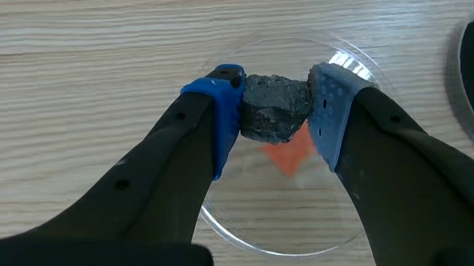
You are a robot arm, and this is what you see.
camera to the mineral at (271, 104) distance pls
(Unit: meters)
0.136 m
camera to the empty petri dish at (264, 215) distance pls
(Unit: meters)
0.144 m
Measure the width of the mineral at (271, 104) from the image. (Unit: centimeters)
2.7 cm
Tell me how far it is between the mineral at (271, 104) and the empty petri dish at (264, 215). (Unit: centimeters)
4.6 cm
